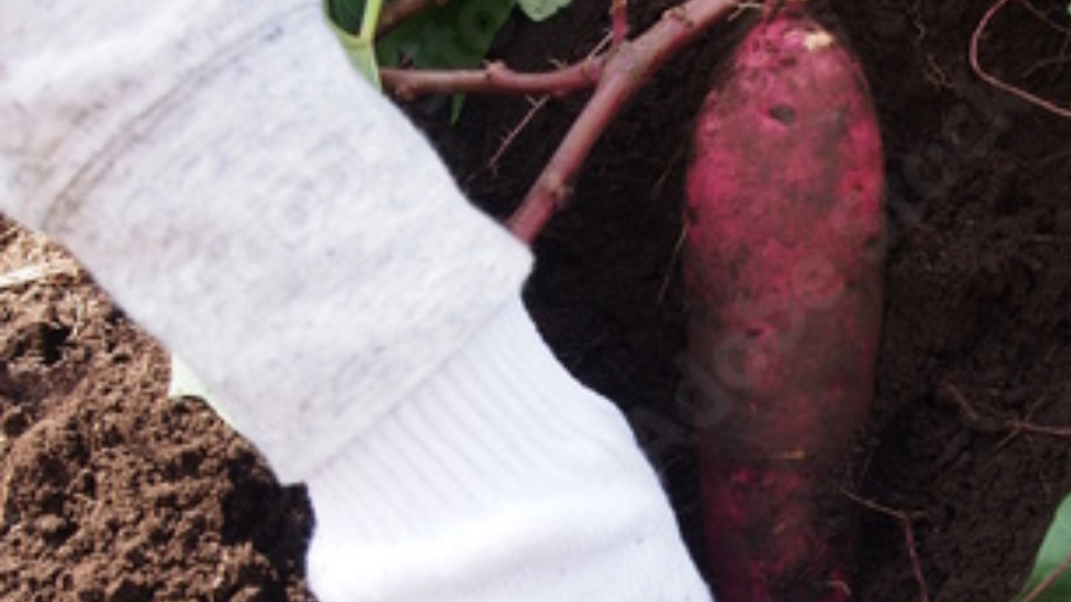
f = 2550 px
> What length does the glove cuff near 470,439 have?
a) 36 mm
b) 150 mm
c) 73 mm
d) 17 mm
c
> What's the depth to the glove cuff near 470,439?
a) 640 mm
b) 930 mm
a
